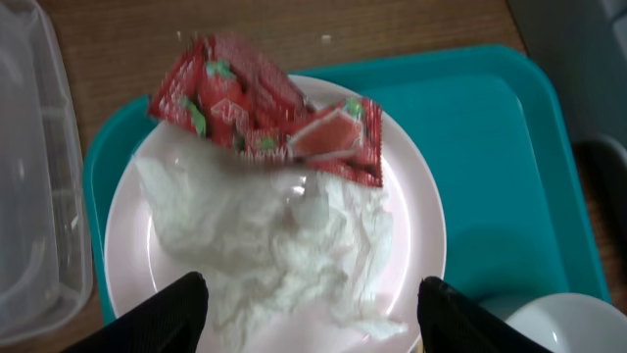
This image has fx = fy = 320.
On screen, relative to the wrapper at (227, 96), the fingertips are lower.
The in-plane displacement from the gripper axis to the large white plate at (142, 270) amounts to 9.2 cm left and 4.7 cm down.
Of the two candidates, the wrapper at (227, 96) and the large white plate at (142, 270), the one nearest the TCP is the wrapper.
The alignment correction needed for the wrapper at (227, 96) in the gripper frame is 3.4 cm left and 4.5 cm up.
